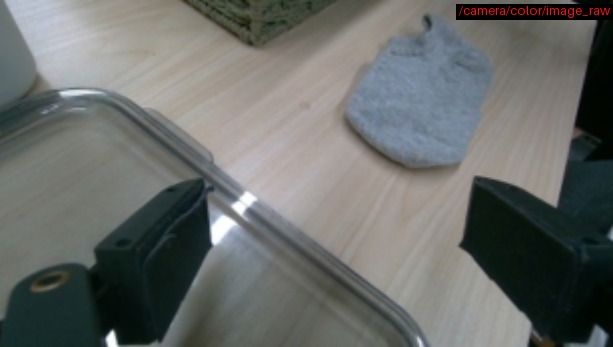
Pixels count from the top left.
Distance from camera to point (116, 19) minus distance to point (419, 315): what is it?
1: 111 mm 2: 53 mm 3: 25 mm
2
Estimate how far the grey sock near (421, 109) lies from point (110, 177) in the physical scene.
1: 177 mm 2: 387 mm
1
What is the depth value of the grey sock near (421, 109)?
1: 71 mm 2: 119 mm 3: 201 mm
3
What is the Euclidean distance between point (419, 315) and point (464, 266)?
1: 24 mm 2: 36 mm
2
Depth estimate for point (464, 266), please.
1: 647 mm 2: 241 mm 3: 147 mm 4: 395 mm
3
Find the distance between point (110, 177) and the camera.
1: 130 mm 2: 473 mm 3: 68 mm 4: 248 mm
1
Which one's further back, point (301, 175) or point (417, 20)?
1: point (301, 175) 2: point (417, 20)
2
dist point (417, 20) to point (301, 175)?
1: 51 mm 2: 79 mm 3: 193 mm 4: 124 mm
3
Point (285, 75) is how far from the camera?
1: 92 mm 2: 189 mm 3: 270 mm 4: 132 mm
2
